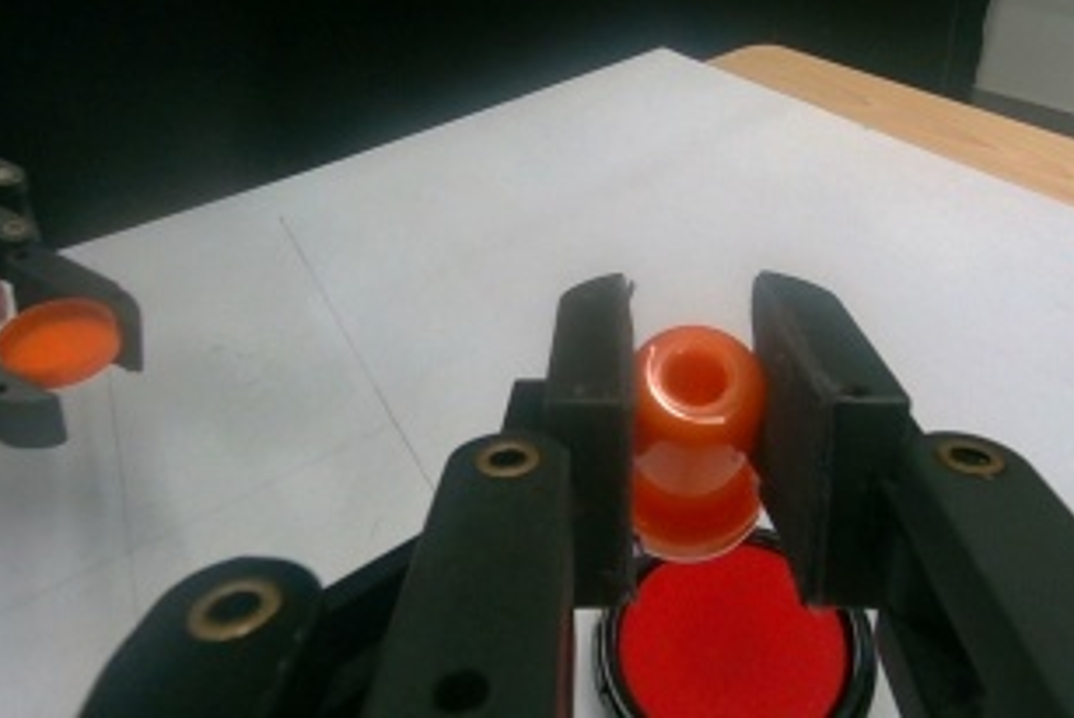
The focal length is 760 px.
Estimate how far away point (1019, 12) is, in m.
1.547
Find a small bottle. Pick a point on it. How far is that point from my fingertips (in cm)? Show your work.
Where the fingertips would meet: pixel (684, 355), depth ≈ 11.2 cm
Small bottle: pixel (701, 380), depth ≈ 9.8 cm
Forward = object depth - fingertip depth = 9.8 - 11.2 = -1.4 cm
Right of the fingertips ≈ 0.1 cm
Down from the fingertips ≈ 0.2 cm
Distance = √(forward² + right² + down²) = √((-1.4)² + 0.1² + 0.2²) = 1.4 cm
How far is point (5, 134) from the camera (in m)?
0.430
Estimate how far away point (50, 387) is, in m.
0.190
